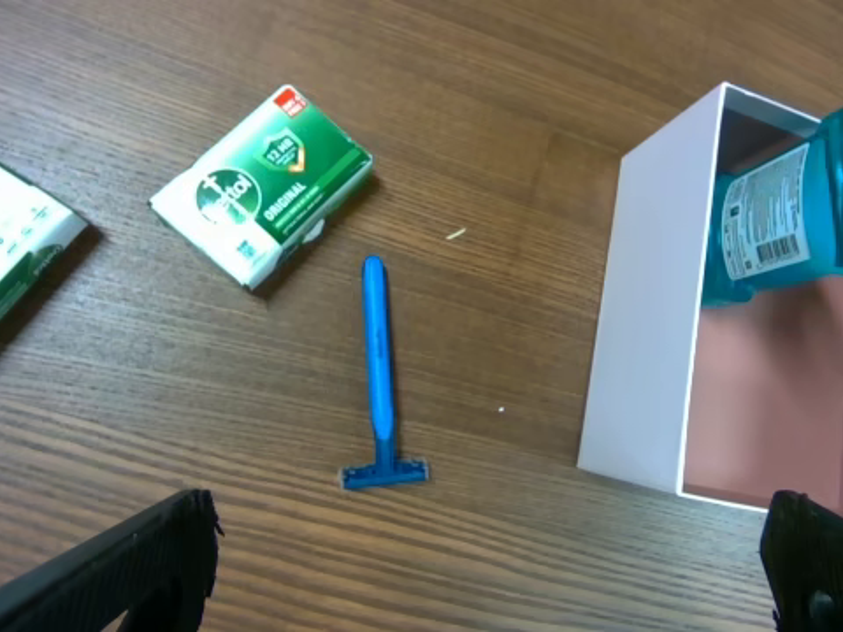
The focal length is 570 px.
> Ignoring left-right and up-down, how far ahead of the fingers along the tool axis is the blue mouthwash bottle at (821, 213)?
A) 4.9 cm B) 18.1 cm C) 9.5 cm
B
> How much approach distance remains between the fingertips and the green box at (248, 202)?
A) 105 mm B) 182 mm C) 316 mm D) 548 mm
B
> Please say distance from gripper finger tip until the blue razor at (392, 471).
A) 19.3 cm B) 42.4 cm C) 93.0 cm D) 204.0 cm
A
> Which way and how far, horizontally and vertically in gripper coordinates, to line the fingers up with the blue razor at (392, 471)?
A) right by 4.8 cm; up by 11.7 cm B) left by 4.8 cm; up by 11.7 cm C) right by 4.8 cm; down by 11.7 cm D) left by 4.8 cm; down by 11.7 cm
D
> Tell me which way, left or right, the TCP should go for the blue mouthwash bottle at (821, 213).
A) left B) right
B
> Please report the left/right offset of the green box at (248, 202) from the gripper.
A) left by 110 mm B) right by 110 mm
A
